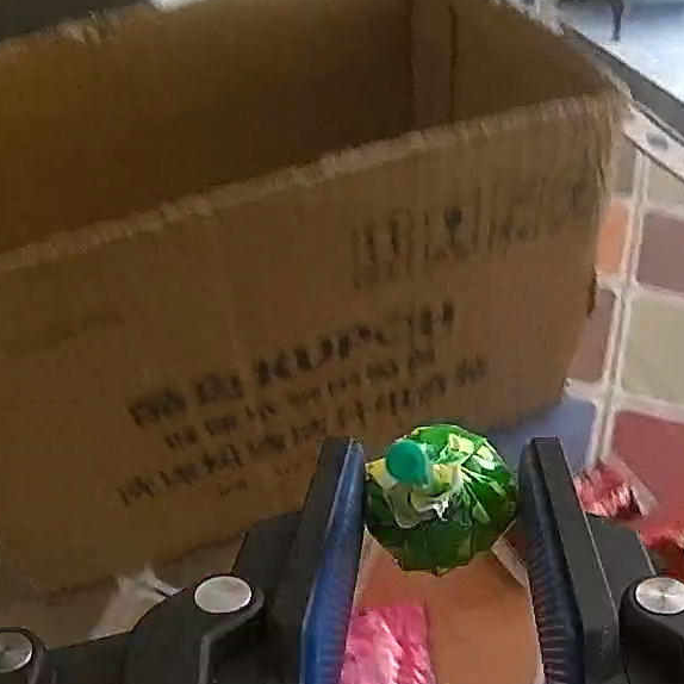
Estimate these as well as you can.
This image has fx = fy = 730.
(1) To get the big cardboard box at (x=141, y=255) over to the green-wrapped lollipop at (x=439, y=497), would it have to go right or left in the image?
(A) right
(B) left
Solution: (A) right
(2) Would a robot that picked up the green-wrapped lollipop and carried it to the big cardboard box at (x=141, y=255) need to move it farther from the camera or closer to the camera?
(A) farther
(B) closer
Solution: (A) farther
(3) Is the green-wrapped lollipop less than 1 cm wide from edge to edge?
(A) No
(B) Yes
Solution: (A) No
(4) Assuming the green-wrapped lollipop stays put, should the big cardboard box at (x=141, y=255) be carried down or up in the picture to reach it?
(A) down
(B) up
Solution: (A) down
